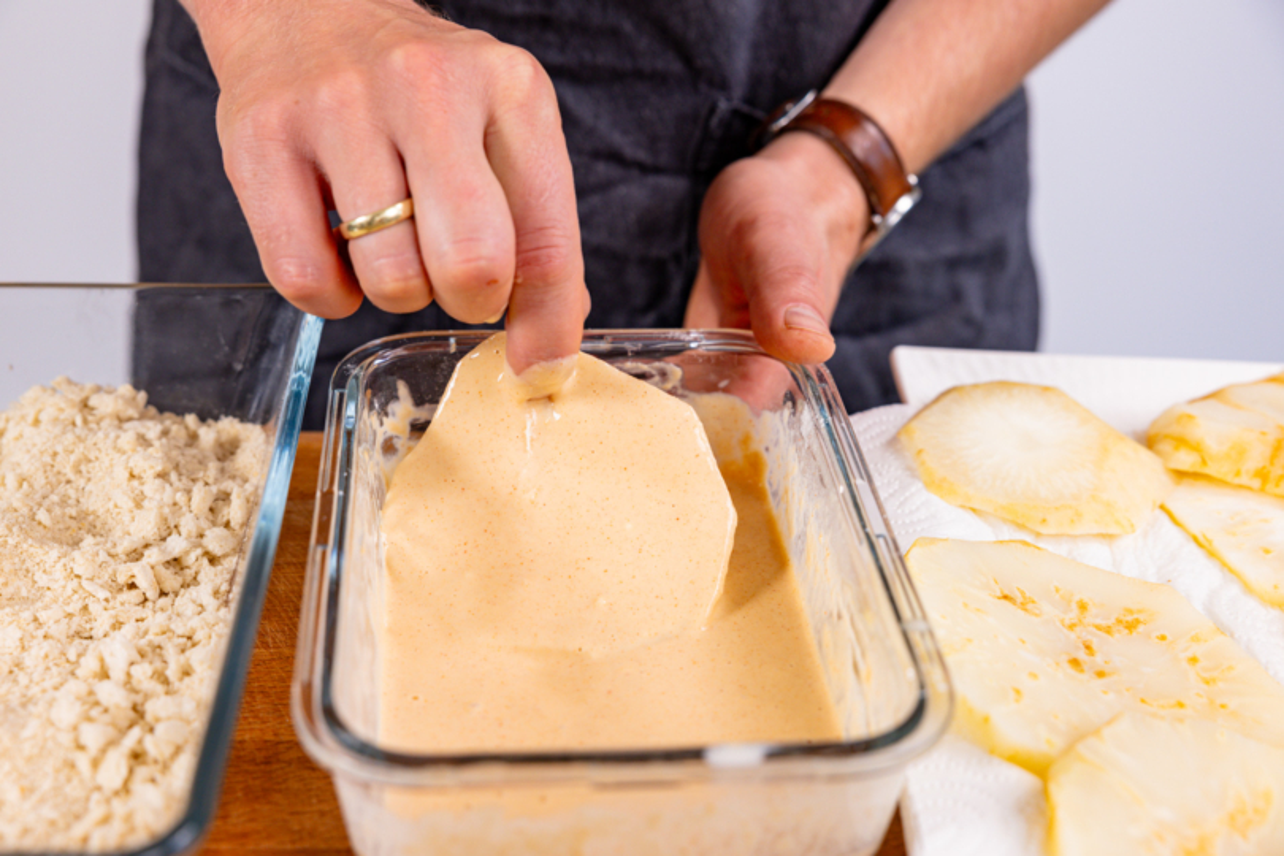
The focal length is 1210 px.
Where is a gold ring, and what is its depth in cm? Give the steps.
Pixel: (378, 219)
Opposite edges: (340, 233), (414, 206)
Apparent size = √((414 - 340)² + (233 - 206)²) = 79 px
Physical size ≈ 2.0 cm
Depth = focal length · physical size / apparent size = 1210 · 2.0 / 79 = 30.6 cm
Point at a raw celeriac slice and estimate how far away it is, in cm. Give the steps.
Pixel: (1032, 460)
Opposite edges: (905, 425), (1162, 498)
Apparent size = √((1162 - 905)² + (498 - 425)²) = 267 px
Physical size ≈ 9.1 cm
Depth = focal length · physical size / apparent size = 1210 · 9.1 / 267 = 41.2 cm
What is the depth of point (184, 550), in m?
0.344
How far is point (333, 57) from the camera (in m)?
0.310
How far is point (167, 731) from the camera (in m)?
0.287
